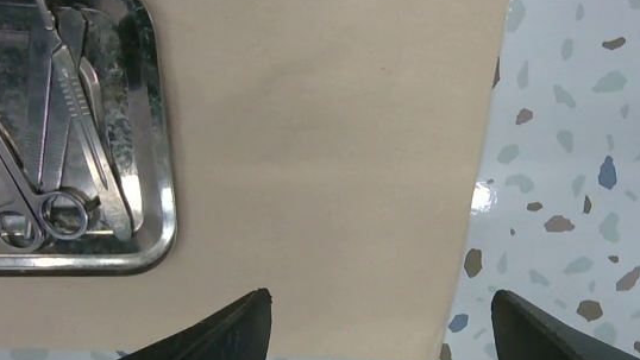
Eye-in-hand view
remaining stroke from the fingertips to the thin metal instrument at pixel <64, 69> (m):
0.141
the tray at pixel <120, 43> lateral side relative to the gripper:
left
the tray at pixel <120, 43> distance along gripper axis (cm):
15.0
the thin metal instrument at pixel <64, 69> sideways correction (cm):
16.4 to the left
